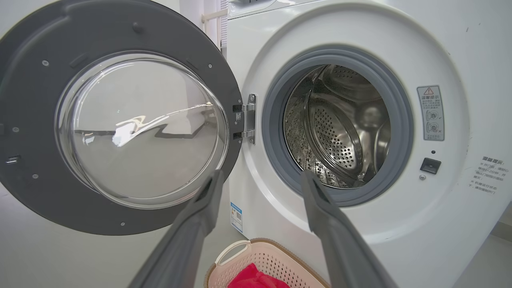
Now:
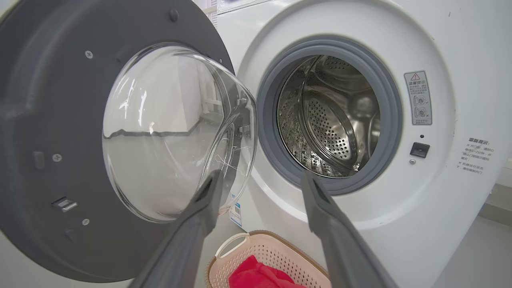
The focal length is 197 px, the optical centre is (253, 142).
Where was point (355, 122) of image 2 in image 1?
[361, 132]
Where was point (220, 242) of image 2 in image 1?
[220, 249]
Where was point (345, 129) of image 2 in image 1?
[351, 138]
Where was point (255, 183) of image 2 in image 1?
[258, 190]
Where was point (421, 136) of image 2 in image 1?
[433, 151]
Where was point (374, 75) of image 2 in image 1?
[386, 87]
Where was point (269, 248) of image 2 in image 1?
[269, 256]
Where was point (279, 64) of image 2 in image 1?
[288, 71]
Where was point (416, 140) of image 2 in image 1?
[427, 155]
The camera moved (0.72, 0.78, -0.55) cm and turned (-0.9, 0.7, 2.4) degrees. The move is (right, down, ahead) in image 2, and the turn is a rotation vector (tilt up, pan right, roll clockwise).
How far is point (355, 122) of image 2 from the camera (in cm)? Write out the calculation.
Match in image 1: (361, 132)
Lens distortion: small
With the camera's turn undone = (361, 132) rotated by (0.9, -0.7, -2.4) degrees = (357, 125)
Disparity in y = 125 - 122 = 3 px, too small to triangulate
Estimated depth ≈ 68.3 cm
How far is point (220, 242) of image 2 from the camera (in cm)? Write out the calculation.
Match in image 1: (220, 249)
Lens distortion: small
With the camera's turn undone = (220, 249) rotated by (0.9, -0.7, -2.4) degrees = (222, 247)
Disparity in y = 247 - 242 = 5 px, too small to triangulate
Estimated depth ≈ 67.4 cm
